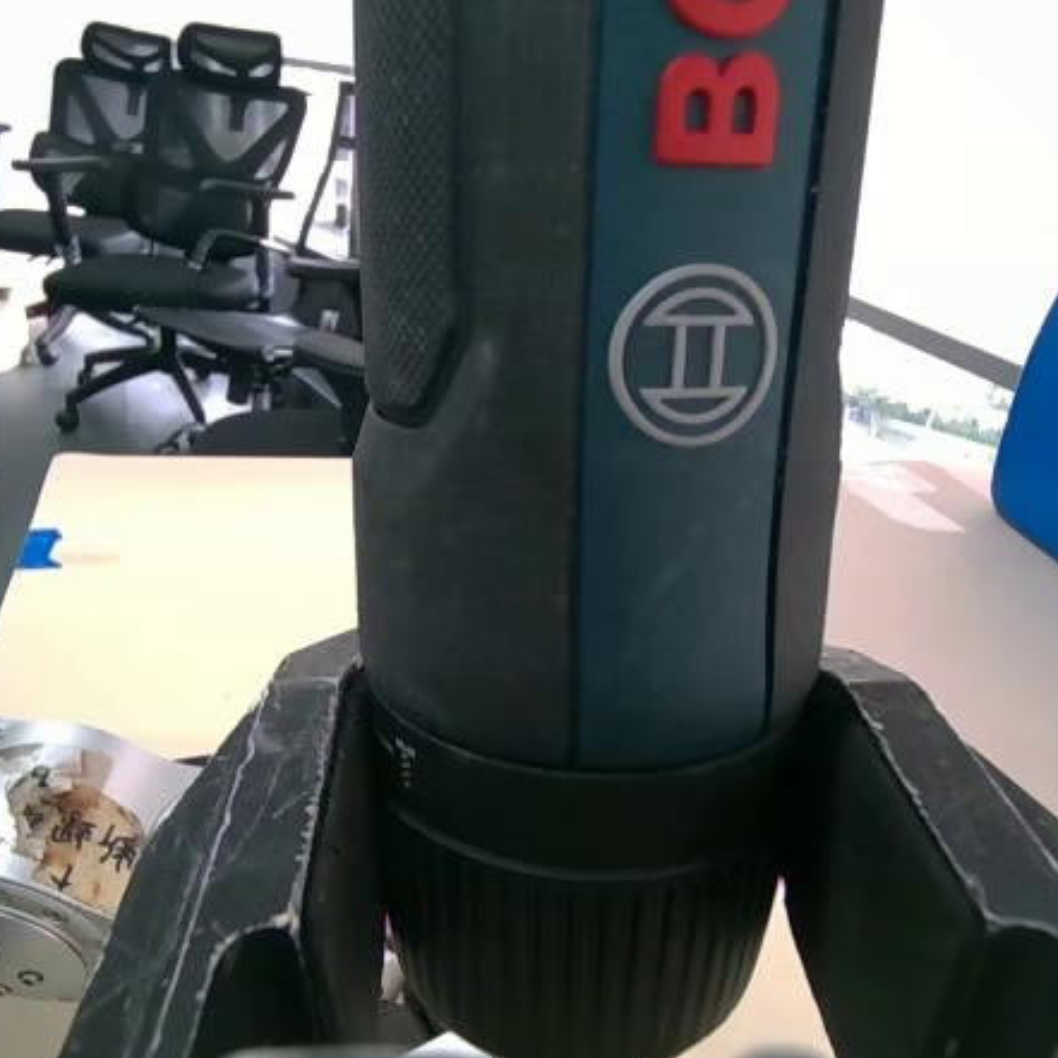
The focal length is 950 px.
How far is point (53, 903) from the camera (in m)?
0.199
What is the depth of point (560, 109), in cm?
5.7
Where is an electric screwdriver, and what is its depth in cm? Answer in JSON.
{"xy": [612, 171], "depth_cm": 5.8}
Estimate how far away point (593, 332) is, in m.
0.060
